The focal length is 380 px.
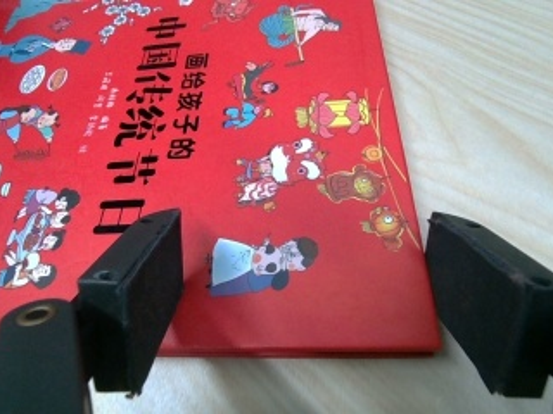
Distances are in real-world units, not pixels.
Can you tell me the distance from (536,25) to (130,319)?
18.9 centimetres

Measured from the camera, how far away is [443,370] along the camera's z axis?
9.8 cm

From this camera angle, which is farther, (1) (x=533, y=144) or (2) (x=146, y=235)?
(1) (x=533, y=144)

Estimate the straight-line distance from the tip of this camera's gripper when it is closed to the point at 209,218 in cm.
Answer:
2.6

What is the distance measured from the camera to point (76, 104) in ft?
0.48

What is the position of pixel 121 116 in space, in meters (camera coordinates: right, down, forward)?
(-0.058, -0.034, 0.139)

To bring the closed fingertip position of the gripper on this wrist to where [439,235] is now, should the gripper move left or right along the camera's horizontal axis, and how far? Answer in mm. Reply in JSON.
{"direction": "right", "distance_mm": 31}

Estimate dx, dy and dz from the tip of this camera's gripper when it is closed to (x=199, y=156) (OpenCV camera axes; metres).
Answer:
(-0.032, -0.024, 0.014)

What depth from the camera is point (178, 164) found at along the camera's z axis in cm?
12.5

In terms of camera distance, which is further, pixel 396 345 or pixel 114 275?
pixel 396 345

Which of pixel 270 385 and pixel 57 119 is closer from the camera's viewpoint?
pixel 270 385

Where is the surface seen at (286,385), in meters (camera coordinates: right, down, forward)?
(0.002, 0.048, 0.100)

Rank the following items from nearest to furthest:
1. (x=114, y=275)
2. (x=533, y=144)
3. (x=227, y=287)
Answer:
(x=114, y=275), (x=227, y=287), (x=533, y=144)

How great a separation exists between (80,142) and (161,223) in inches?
2.98

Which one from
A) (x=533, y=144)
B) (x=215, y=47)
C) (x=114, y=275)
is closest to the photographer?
(x=114, y=275)

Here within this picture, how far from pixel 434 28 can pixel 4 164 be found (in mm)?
181

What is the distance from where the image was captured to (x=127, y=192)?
0.400 ft

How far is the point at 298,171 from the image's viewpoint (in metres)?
0.12

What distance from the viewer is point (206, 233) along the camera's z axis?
112mm

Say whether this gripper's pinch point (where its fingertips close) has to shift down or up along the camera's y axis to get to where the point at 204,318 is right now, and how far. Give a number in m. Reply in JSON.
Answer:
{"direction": "down", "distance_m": 0.023}

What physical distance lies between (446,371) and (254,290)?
5.4 cm

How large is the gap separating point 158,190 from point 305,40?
85mm

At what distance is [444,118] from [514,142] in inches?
0.94

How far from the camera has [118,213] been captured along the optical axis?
118mm

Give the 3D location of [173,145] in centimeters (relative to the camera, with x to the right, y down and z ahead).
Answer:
(-3.6, -2.1, 13.0)

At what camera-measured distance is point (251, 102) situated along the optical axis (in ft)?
0.45

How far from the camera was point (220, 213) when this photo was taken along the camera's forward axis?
11.5 centimetres
